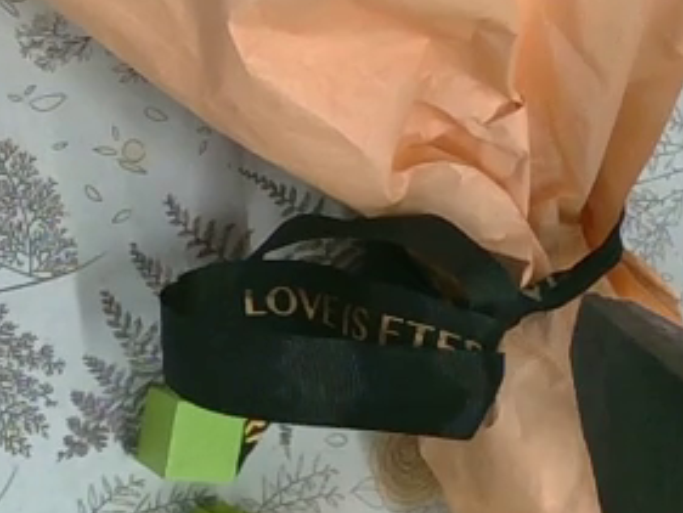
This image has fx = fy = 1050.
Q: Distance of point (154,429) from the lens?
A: 33.4 centimeters
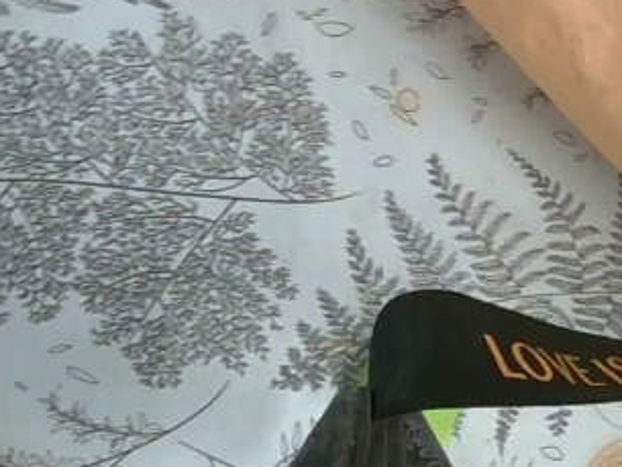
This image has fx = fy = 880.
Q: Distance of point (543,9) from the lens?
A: 22.2 centimeters
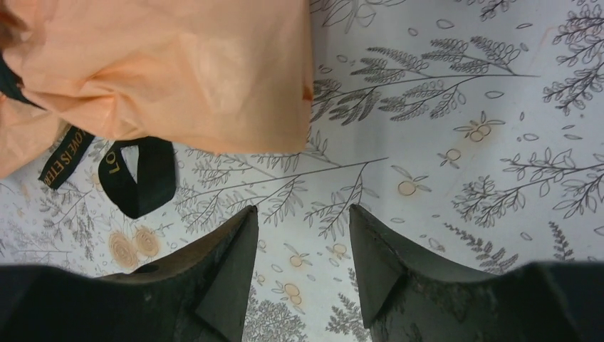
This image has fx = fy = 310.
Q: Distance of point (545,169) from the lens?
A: 13.1 centimeters
